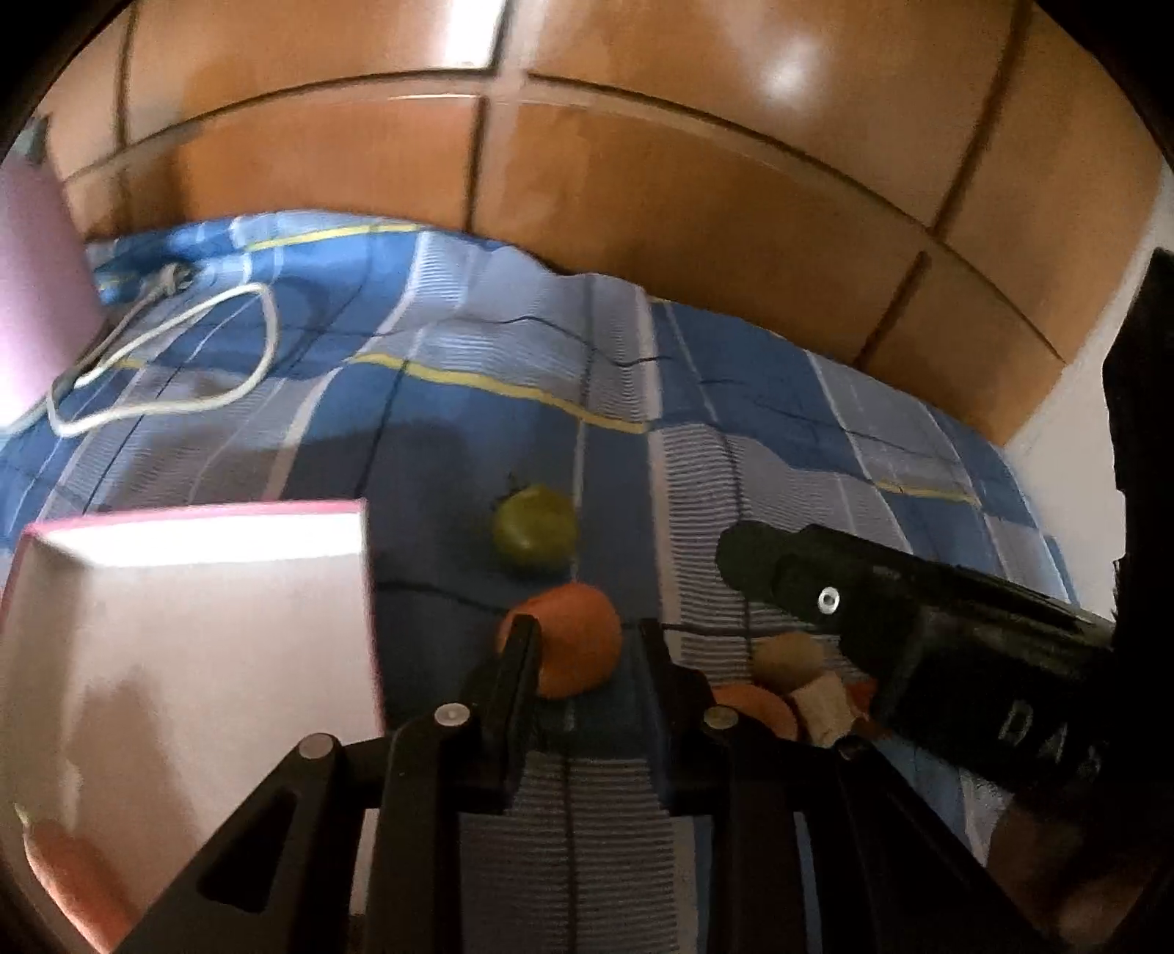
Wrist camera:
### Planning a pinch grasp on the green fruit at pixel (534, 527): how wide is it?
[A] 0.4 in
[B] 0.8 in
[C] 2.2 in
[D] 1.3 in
D

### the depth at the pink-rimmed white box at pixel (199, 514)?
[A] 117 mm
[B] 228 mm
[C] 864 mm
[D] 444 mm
A

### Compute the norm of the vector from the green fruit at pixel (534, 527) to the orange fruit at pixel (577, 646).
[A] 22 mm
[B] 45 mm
B

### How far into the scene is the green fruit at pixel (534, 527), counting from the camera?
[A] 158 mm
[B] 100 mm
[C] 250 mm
A

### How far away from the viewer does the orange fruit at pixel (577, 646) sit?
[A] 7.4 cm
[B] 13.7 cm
B

